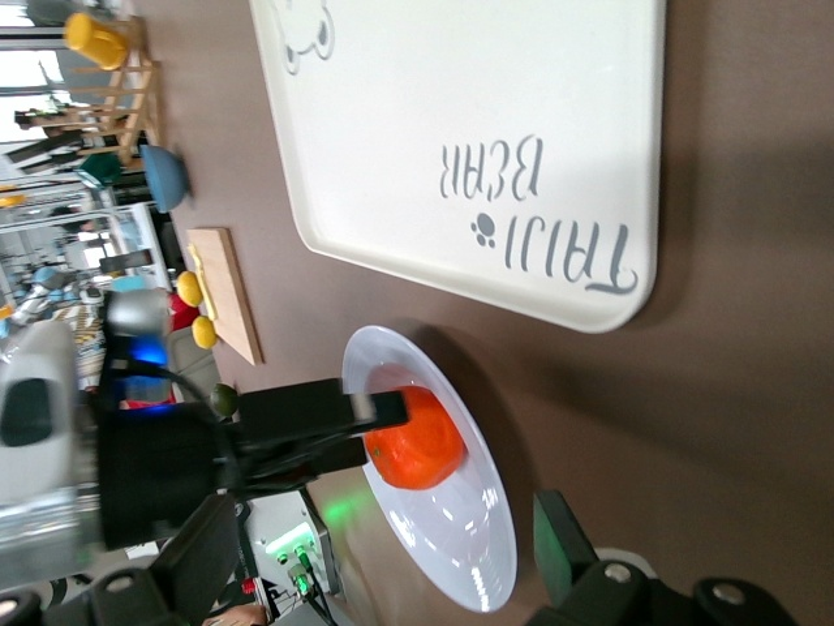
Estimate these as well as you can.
Q: Closer to the jaws, the plate at (452, 527) or is it the orange?
A: orange
